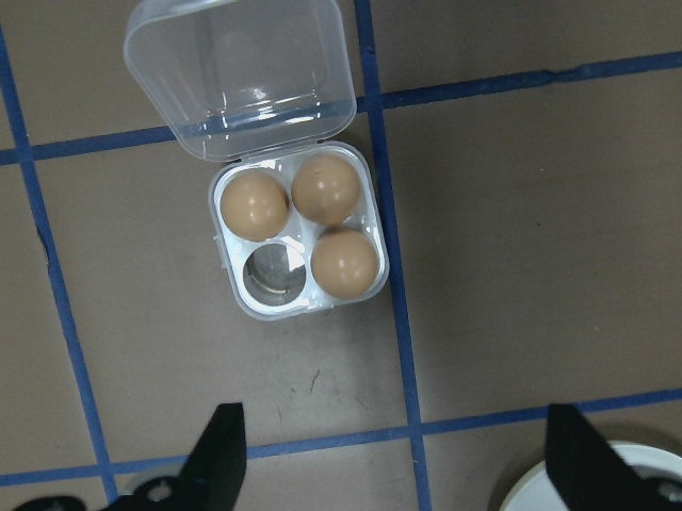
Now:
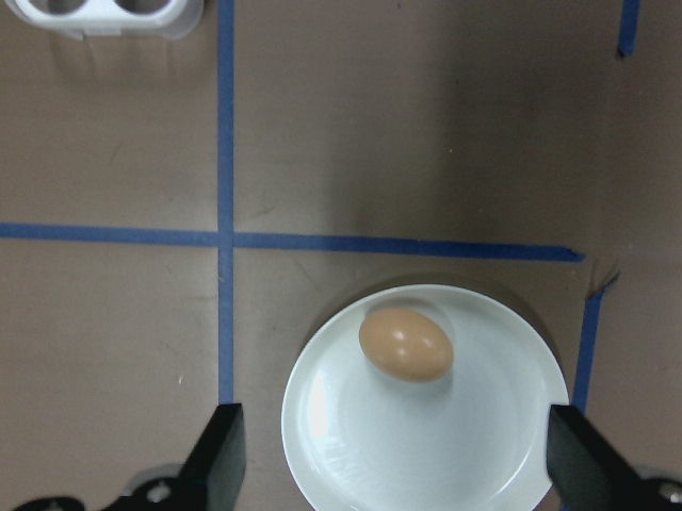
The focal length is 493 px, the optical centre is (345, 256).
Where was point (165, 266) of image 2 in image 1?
[368, 460]
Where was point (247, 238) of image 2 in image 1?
[433, 426]
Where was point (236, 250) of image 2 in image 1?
[425, 437]
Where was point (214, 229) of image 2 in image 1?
[405, 424]
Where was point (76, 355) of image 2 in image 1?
out of view
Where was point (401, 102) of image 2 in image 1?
[547, 300]
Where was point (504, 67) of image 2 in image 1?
[628, 259]
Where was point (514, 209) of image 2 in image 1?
[651, 365]
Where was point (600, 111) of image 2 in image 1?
out of view
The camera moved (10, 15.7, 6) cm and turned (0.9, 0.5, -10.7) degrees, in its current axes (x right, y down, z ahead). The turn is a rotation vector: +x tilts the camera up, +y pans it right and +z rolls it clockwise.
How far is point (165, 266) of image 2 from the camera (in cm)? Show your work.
Match in image 1: (368, 460)
Lens distortion: small
With the camera's turn undone = (368, 460) rotated by (-0.9, -0.5, 10.7) degrees = (325, 469)
Parallax in y = 469 − 266 = 203 px
Pixels from centre = 469 − 256 = 213 px
Depth = (focal length × move down − pixels from centre × move ahead) ÷ parallax = (493 × 15.7 − 213 × 6) ÷ 203 = (7740.1 − 1278) ÷ 203 = 6462.1 ÷ 203 = 31.8 cm
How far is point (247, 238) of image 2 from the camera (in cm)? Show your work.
Match in image 1: (433, 426)
Lens distortion: small
With the camera's turn undone = (433, 426) rotated by (-0.9, -0.5, 10.7) degrees = (395, 448)
Parallax in y = 448 − 238 = 210 px
Pixels from centre = 448 − 256 = 192 px
Depth = (focal length × move down − pixels from centre × move ahead) ÷ parallax = (493 × 15.7 − 192 × 6) ÷ 210 = (7740.1 − 1152) ÷ 210 = 6588.1 ÷ 210 = 31.4 cm
